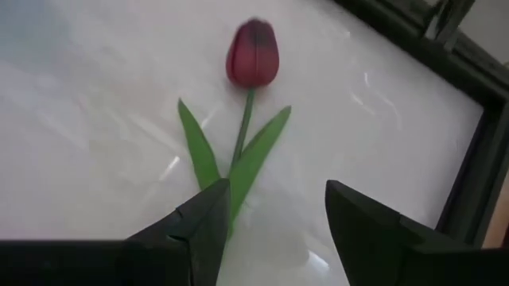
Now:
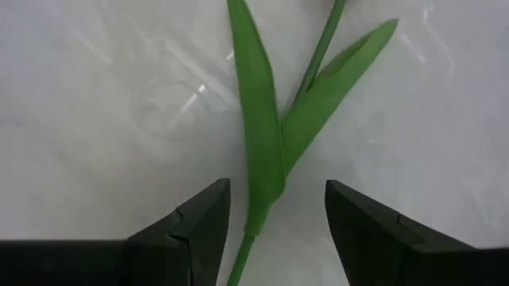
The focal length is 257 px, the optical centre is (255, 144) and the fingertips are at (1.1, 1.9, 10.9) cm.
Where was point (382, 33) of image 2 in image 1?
[282, 117]
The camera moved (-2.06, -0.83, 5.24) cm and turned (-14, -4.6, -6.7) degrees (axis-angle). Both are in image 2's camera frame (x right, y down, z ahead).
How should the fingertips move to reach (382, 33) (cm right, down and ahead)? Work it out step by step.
In image 1: (282, 117)
Lens distortion: small
Without the rotation = (282, 117) rotated by (14, 4.6, 6.7) degrees = (312, 55)
Parallax in x = 312 - 382 = -70 px
Pixels from centre = 312 - 255 = 57 px
Depth = (focal length · move right - pixels from centre · move ahead) / parallax = (257 · (-2.06) - 57 · 5.24) / (-70) = (-529.42 - 298.68) / (-70) = -828.1 / (-70) = 11.8 cm
Right of the camera = (x - centre x) · depth / focal length = (382 - 255) · 11.8 / 257 = 5.8 cm
Down from the camera = (y - centre y) · depth / focal length = (33 - 144) · 11.8 / 257 = -5.1 cm
Offset = (right, down, depth) - fingertips = (5.8, -5.1, 11.8) - (1.1, 1.9, 10.9) = (4.7, -7.0, 0.9) cm
Is that point where the fingertips would close? no
